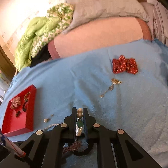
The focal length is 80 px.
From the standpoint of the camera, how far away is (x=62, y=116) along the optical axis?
0.207 meters

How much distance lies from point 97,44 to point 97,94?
1.229ft

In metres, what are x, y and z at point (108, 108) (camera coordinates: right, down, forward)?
(0.061, 0.059, 0.180)

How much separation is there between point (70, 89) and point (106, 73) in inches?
5.50

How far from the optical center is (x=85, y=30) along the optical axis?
429 millimetres

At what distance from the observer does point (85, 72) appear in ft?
1.025

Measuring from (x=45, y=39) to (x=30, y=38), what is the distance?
0.207m

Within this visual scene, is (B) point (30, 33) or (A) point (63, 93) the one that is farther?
(B) point (30, 33)

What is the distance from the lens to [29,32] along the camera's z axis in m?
0.449

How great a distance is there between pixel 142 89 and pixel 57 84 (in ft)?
1.008

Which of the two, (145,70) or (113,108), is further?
(145,70)

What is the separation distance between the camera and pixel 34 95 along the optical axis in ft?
1.029

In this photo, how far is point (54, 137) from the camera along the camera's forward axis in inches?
2.12

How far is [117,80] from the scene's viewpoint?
9.07 inches

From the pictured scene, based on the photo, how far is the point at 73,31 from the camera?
447 millimetres

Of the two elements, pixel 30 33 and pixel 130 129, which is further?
pixel 30 33

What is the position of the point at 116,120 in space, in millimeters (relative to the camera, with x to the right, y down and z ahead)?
(74, 79, 151)
